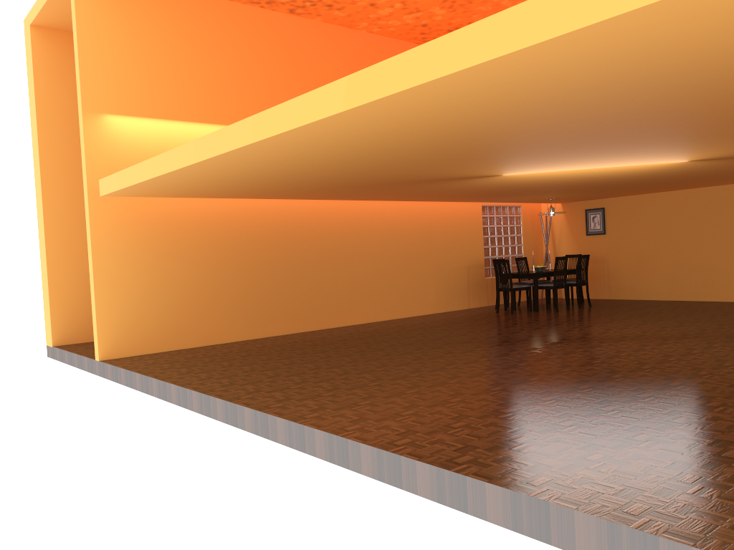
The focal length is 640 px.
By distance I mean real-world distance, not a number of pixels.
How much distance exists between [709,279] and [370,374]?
675 cm

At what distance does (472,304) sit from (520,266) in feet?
4.78

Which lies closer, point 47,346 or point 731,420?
point 731,420

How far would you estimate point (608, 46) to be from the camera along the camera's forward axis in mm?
2407

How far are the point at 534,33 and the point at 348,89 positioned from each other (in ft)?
3.67

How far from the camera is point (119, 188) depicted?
234 inches

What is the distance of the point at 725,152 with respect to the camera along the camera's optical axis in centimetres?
569

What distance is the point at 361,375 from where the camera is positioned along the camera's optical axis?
5162 mm

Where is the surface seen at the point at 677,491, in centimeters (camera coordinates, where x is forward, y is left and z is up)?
(244, -120, -83)

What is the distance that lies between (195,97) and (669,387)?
19.6ft

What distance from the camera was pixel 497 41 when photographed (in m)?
2.47

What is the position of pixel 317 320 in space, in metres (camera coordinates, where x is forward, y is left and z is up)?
(8.58, 0.67, -0.61)

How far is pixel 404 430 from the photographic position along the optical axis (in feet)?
11.5

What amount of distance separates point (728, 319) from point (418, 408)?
16.9 ft

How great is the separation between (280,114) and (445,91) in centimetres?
115

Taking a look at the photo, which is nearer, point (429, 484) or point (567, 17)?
point (567, 17)

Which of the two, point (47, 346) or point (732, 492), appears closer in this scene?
point (732, 492)

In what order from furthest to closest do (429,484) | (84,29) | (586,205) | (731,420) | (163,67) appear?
(586,205) → (163,67) → (84,29) → (731,420) → (429,484)

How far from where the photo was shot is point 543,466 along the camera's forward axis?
2.80 metres

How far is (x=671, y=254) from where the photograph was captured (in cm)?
997

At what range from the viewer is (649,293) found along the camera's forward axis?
1028 cm

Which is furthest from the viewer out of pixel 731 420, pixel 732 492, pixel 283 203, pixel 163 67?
pixel 283 203

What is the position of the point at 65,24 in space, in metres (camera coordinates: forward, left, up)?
(8.29, 3.93, 3.27)
